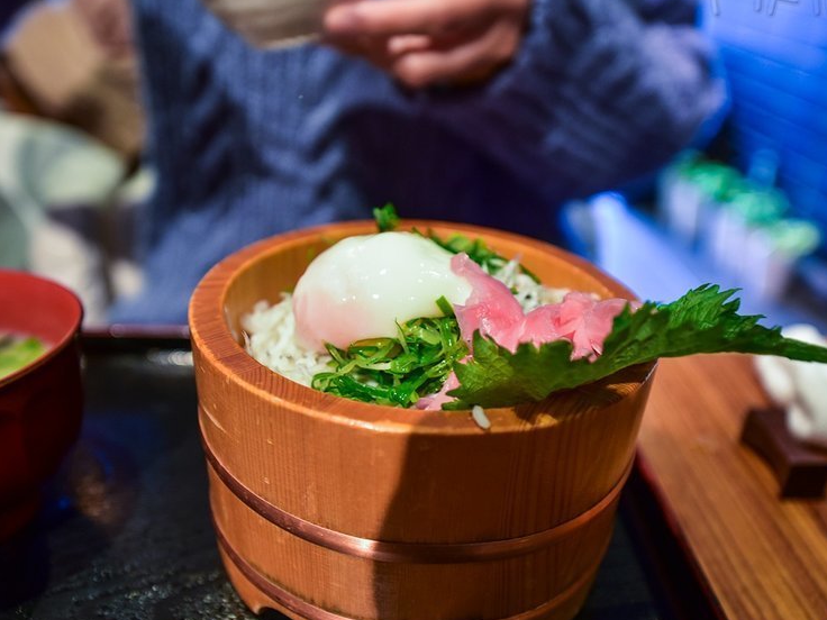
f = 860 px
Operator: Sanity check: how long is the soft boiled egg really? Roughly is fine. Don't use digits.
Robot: Two inches
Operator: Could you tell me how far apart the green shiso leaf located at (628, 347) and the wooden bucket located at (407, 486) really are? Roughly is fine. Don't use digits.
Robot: Three inches
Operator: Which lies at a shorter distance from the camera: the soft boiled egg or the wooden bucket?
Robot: The wooden bucket
